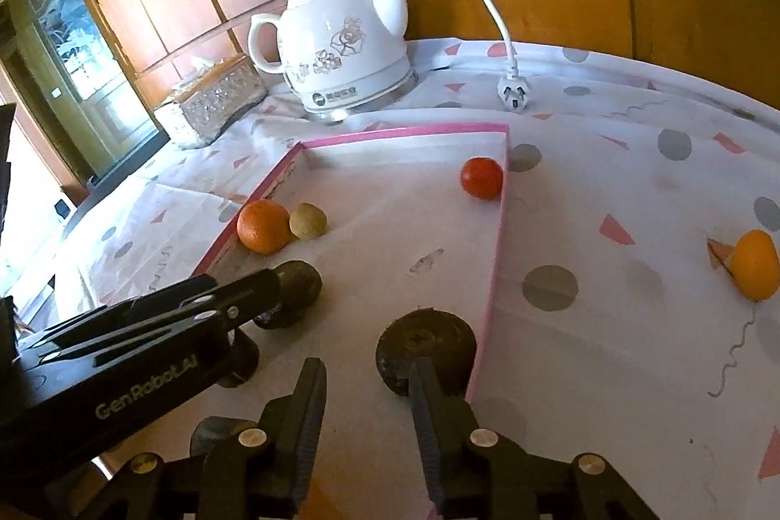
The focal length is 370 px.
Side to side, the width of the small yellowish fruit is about 1.0 inches.
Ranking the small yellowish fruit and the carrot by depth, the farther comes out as the small yellowish fruit.
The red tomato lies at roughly 8.3 inches from the camera.
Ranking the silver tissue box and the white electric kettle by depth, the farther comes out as the silver tissue box.
